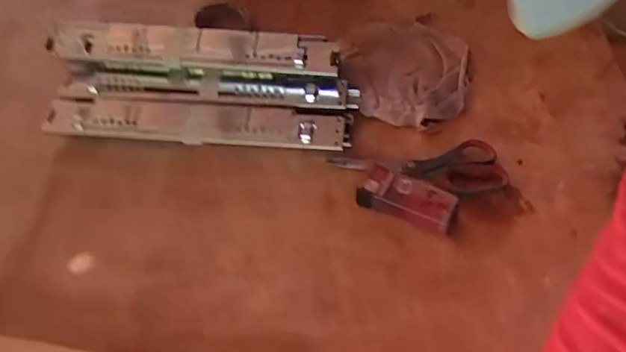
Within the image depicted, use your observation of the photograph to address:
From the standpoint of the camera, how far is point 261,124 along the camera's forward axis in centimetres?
63.0

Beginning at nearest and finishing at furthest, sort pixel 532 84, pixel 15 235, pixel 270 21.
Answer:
pixel 15 235 < pixel 532 84 < pixel 270 21

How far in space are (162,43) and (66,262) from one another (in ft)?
0.972

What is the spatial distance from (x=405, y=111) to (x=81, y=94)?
426 millimetres

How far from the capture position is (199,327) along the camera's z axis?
0.528 metres

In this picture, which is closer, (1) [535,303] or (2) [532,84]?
(1) [535,303]

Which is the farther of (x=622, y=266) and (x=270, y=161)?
(x=270, y=161)

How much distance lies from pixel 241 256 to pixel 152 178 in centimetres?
14.8

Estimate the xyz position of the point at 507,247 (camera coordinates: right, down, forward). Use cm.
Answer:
(21.0, 7.8, 56.9)

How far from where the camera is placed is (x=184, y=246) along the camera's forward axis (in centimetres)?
58.3

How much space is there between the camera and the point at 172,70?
698mm

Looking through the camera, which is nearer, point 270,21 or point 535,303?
point 535,303

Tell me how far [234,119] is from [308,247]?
18.4cm

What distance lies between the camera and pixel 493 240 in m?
0.572

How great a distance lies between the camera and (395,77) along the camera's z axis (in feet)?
2.245

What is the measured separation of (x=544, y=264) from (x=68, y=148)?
0.569 m

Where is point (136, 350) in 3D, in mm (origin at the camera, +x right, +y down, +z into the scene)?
(-173, 171, 515)

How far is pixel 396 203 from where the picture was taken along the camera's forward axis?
570 millimetres

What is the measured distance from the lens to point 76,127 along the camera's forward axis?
662 mm

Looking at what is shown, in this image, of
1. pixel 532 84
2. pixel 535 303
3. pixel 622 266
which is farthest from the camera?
pixel 532 84

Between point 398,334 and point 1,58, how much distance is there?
2.251ft

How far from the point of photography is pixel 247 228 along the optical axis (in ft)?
1.963

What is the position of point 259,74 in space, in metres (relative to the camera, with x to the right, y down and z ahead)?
(-0.069, -0.131, 0.677)
